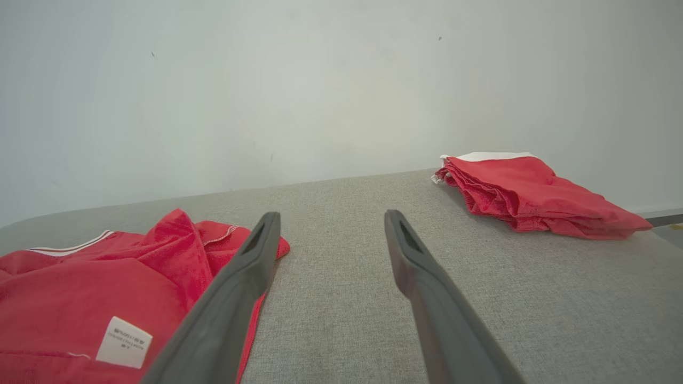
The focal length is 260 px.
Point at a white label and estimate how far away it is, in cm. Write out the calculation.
Location: (126, 340)
Edges: (103, 337), (145, 353)
Span in the image = sqrt((145 - 103)^2 + (353 - 337)^2) = 45 px
Physical span: about 2.6 cm
Distance from the camera = focal length * physical span / span in the image = 260 * 2.6 / 45 = 15.0 cm
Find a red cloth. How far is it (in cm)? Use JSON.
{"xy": [131, 276], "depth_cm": 19.0}
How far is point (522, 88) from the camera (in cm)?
54.0
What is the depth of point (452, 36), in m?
0.497
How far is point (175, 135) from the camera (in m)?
0.578
